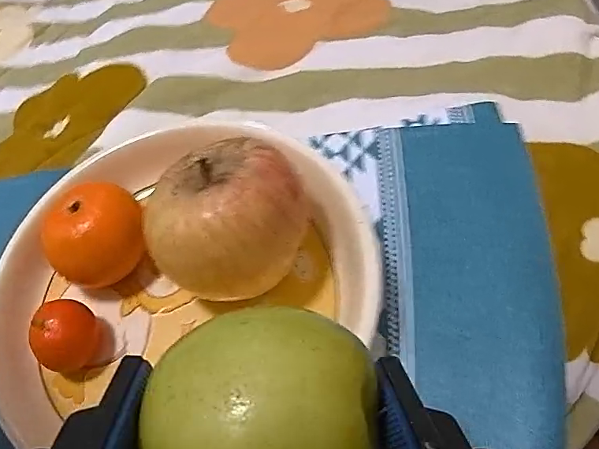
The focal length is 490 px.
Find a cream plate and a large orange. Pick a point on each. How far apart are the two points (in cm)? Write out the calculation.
Cream plate: at (336, 281), depth ≈ 21.9 cm
Large orange: at (91, 231), depth ≈ 22.1 cm
Offset across the image ≈ 11.7 cm
Depth offset = 22.1 - 21.9 = 0.2 cm
Total distance = sqrt(offset across the image^2 + depth offset^2) = sqrt(11.7^2 + 0.2^2) = 11.7 cm
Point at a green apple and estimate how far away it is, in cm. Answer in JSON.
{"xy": [258, 424], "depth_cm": 8.8}
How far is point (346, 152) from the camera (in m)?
0.262
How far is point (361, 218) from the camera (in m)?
0.203
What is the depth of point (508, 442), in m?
0.164
